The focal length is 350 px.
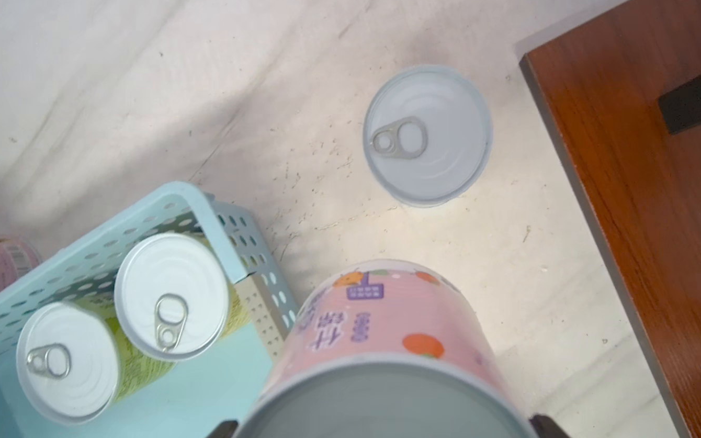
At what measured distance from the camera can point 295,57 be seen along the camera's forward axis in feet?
0.93

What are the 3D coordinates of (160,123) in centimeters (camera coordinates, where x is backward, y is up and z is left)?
(-30.6, 7.1, 15.2)

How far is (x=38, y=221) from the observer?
0.33m

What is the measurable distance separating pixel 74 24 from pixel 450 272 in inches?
14.26

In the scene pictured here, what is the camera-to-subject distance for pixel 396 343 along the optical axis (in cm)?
7.5

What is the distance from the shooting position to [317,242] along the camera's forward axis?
0.28 metres

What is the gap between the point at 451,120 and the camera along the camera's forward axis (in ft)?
0.66

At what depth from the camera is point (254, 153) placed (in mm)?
289

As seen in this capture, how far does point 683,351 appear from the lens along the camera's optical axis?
0.21m

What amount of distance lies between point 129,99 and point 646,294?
16.26 inches

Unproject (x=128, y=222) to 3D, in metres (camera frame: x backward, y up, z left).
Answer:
(-0.218, -0.003, 0.128)

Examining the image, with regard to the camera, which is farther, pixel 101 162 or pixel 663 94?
pixel 101 162

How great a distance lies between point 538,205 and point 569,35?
10.8cm

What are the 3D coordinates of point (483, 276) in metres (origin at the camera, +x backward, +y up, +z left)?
(-0.253, -0.040, -0.100)

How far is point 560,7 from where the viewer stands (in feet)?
0.80

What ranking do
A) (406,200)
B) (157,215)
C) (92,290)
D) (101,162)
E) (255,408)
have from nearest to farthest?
(255,408) < (406,200) < (157,215) < (92,290) < (101,162)

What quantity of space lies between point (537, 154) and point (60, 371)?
35.4 centimetres

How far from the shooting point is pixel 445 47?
26.1cm

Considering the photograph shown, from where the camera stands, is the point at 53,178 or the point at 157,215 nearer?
the point at 157,215

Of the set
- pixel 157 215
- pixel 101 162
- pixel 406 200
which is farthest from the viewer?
pixel 101 162

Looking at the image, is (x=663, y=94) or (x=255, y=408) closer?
(x=255, y=408)

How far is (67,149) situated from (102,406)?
0.20 meters

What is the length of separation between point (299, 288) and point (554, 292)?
0.19 metres
